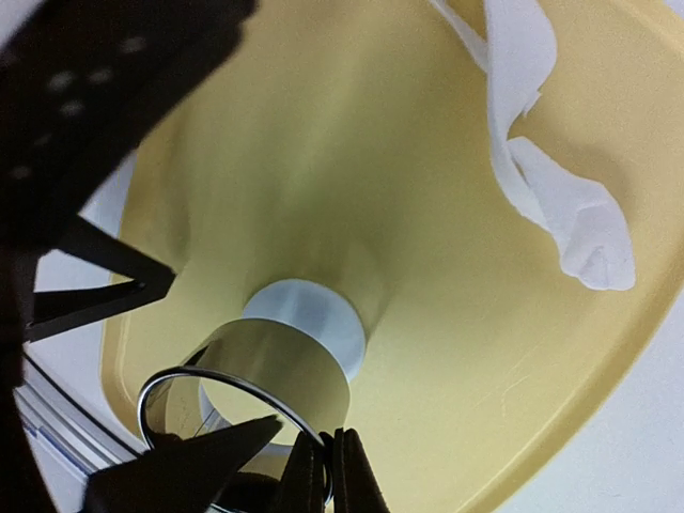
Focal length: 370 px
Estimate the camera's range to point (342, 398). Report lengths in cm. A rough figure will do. 11
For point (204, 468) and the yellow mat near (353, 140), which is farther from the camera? yellow mat near (353, 140)
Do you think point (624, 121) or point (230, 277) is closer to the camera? point (624, 121)
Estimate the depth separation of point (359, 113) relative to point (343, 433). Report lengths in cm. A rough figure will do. 4
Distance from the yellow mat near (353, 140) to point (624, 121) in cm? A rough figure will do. 11
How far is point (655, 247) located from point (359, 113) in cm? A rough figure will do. 13
